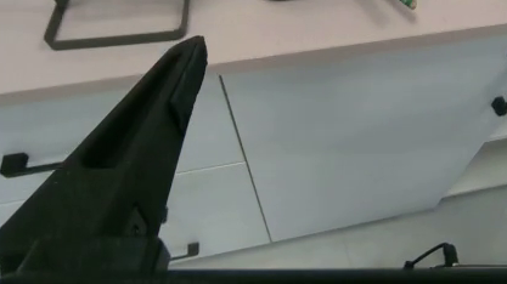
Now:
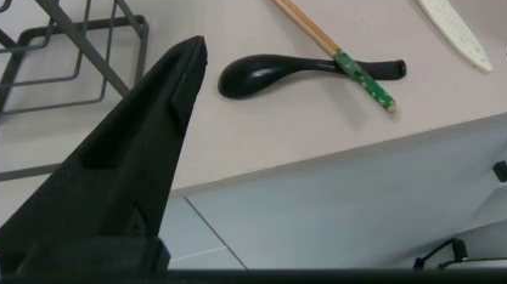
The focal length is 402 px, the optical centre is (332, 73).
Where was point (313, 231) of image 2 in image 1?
[324, 153]
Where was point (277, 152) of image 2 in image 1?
[312, 39]
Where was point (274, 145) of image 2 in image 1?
[309, 34]
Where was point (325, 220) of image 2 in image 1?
[337, 140]
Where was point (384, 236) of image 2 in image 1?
[386, 175]
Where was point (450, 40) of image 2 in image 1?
out of view
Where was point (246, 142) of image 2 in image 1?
[284, 30]
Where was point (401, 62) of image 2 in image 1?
out of view
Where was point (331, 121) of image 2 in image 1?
[358, 20]
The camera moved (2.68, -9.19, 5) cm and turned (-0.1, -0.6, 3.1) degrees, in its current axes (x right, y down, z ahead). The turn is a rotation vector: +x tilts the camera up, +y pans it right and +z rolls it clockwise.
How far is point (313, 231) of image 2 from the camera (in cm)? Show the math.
In image 1: (324, 153)
Lens distortion: small
With the camera's turn undone = (324, 153) rotated by (0.1, 0.6, -3.1) degrees = (333, 152)
Shift in y = 152 − 231 = -79 px
Pixels from centre = 152 − 73 = 79 px
Depth = (focal length × move down − pixels from centre × move ahead) / shift = (402 × (-9.19) − 79 × 5) / (-79) = (-3694.38 − 395) / (-79) = -4089.38 / (-79) = 51.8 cm
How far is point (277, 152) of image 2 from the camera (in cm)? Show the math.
In image 1: (312, 39)
Lens distortion: small
With the camera's turn undone = (312, 39) rotated by (0.1, 0.6, -3.1) degrees = (314, 39)
Shift in y = 39 − 152 = -113 px
Pixels from centre = 39 − 73 = -34 px
Depth = (focal length × move down − pixels from centre × move ahead) / shift = (402 × (-9.19) − (-34) × 5) / (-113) = (-3694.38 − (-170)) / (-113) = -3524.38 / (-113) = 31.2 cm
